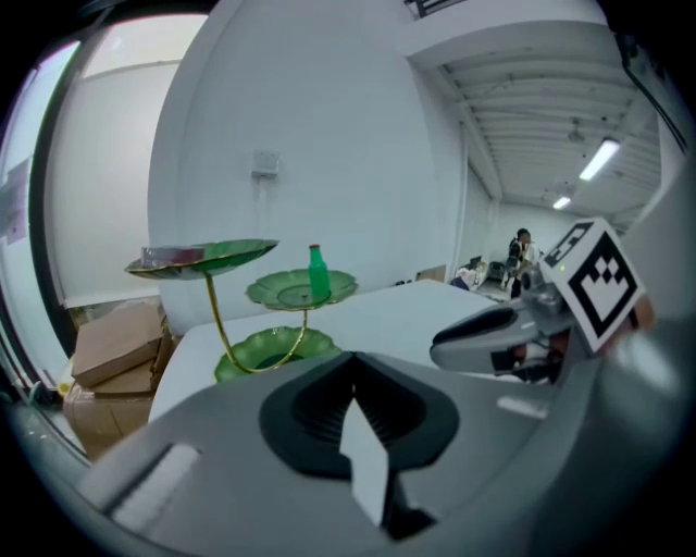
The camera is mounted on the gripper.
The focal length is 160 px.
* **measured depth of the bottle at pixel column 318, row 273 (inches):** 11
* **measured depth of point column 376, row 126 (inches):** 27
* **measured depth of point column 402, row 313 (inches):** 22
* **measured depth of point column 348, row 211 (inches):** 28
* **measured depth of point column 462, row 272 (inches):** 105
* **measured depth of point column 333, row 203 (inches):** 26
